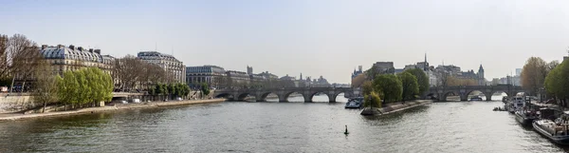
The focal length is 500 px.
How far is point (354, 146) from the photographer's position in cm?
4144

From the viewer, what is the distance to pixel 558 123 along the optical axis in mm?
45812

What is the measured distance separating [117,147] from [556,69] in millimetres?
64726

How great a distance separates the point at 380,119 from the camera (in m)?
69.1

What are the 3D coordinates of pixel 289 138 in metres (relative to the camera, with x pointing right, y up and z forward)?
(0.49, -5.77, 46.88)

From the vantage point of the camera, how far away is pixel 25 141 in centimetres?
4216

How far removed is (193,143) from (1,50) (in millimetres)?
44836

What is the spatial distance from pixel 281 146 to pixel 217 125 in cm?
1967

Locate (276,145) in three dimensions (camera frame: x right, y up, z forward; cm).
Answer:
(-67, -578, 4181)

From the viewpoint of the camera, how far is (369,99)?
258 feet

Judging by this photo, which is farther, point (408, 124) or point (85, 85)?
point (85, 85)

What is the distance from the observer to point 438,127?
2243 inches

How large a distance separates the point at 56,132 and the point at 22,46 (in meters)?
34.9

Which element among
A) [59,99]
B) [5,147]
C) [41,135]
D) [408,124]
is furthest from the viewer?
[59,99]

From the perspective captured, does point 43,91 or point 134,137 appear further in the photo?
point 43,91

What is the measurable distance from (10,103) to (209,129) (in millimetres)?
32664

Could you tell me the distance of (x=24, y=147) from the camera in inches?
1522

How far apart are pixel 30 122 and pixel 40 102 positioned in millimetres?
14419

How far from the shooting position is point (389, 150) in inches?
1550

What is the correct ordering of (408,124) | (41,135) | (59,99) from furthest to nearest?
(59,99)
(408,124)
(41,135)

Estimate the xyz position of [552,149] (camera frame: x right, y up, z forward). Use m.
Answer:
(21.06, -5.74, 39.34)

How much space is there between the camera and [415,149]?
3991 cm

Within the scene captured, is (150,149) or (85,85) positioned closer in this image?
(150,149)
